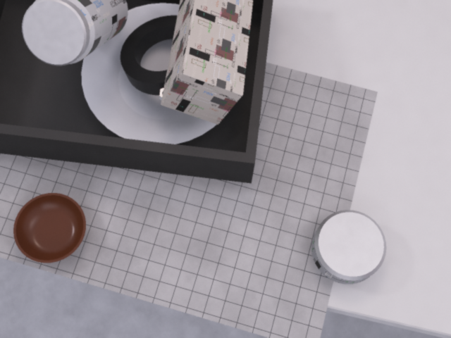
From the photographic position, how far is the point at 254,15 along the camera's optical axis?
0.888 metres

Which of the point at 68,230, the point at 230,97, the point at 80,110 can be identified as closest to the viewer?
the point at 230,97

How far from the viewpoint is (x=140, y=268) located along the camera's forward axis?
2.531 feet

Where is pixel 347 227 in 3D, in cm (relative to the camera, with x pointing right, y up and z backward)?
(14.5, -7.0, -75.7)

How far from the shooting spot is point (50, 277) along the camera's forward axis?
1.552 metres

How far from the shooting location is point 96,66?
0.838 m

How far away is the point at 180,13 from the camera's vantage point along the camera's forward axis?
791 millimetres

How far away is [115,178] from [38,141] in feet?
0.349

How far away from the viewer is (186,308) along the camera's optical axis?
0.757 meters

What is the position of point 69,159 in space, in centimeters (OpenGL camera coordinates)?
(-19.7, 1.2, -80.6)

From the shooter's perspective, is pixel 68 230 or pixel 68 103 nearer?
pixel 68 230

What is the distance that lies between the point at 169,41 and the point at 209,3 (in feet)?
0.460

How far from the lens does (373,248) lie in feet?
2.456

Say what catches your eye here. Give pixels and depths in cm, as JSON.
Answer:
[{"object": "jar", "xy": [71, 27], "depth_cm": 68.9}, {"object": "bowl", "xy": [49, 227], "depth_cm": 78.2}]

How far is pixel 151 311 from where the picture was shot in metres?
1.530

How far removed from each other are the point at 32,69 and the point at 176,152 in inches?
10.15

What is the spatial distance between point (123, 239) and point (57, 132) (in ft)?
0.497

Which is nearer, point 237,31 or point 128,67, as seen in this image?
point 237,31
